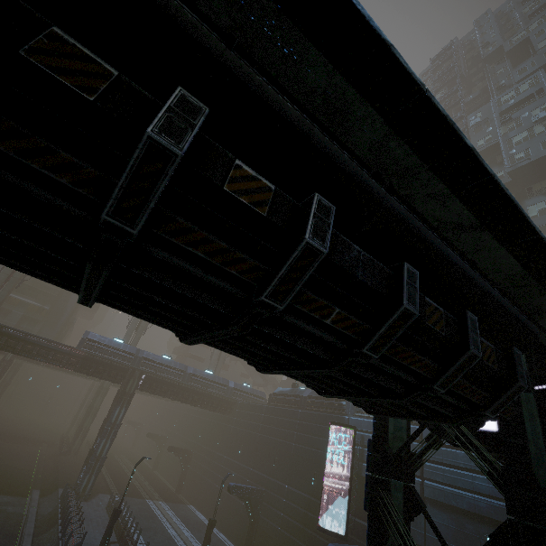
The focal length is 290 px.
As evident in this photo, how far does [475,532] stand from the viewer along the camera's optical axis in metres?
14.7

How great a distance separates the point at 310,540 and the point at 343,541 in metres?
3.09

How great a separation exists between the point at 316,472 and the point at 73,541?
55.9ft

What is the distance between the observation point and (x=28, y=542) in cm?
1939

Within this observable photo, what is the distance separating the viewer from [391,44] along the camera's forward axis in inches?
88.6

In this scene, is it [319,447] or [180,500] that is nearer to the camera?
[319,447]

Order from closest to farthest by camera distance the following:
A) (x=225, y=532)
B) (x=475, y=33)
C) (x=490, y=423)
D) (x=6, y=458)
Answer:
(x=490, y=423)
(x=225, y=532)
(x=6, y=458)
(x=475, y=33)

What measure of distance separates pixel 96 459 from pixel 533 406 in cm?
3847

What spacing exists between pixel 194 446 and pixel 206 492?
7720 millimetres

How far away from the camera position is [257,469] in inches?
1162

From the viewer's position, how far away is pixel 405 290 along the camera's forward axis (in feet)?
9.79

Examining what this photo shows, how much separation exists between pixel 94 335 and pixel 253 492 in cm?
2208

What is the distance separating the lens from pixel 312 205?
2511 mm

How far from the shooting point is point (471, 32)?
188 feet

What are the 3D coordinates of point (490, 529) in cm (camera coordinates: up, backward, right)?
(-1243, -1428, 1055)

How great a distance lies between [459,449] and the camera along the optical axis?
16.6 m

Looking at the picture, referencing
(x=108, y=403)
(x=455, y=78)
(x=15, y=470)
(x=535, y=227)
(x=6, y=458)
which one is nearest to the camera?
(x=535, y=227)

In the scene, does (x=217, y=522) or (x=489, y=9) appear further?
(x=489, y=9)

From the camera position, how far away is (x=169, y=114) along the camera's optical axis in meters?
1.90

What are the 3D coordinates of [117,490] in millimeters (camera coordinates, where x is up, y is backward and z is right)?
(-24596, -33273, -17606)

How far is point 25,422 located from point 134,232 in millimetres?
80608

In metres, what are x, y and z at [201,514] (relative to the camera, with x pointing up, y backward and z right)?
(-26.99, -32.88, -7.99)

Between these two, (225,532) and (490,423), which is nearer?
(490,423)
